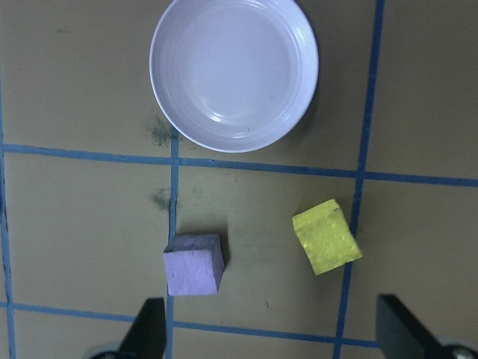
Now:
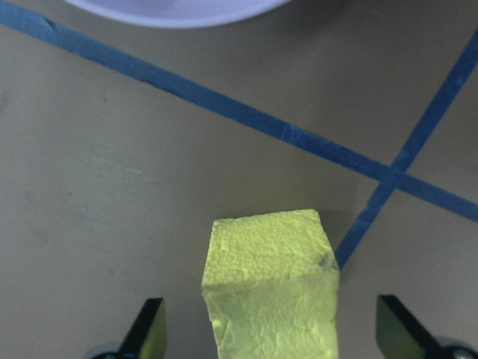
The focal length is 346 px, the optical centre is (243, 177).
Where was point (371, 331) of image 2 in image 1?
[388, 253]
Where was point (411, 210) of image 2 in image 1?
[376, 186]
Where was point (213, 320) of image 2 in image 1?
[303, 244]
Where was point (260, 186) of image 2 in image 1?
[306, 196]
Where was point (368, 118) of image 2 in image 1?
[339, 154]
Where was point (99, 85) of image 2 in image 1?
[234, 176]
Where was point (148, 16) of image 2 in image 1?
[249, 147]
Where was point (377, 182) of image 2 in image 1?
[355, 179]
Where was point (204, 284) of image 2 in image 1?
[295, 230]
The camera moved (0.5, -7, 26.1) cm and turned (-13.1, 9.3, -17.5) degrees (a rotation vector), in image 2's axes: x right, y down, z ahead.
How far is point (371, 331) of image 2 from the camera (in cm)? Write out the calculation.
Match in image 1: (388, 253)
Lens distortion: small
Corrected for the turn = (388, 253) rotated by (13.1, -9.3, 17.5) degrees = (307, 201)
Disparity in y = 201 - 331 = -130 px
Pixels from centre = 201 - 177 = 24 px
Depth = (focal length × move down - pixels from centre × move ahead) / disparity = (346 × (-7) - 24 × 26.1) / (-130) = (-2422 - 626.4) / (-130) = -3048.4 / (-130) = 23.4 cm
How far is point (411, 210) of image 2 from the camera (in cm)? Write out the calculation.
Match in image 1: (376, 186)
Lens distortion: small
Corrected for the turn = (376, 186) rotated by (13.1, -9.3, 17.5) degrees = (320, 139)
Disparity in x = 320 - 411 = -91 px
Pixels from centre = 320 - 243 = 77 px
Depth = (focal length × move right - pixels from centre × move ahead) / disparity = (346 × 0.5 - 77 × 26.1) / (-91) = (173 - 2009.7) / (-91) = -1836.7 / (-91) = 20.2 cm
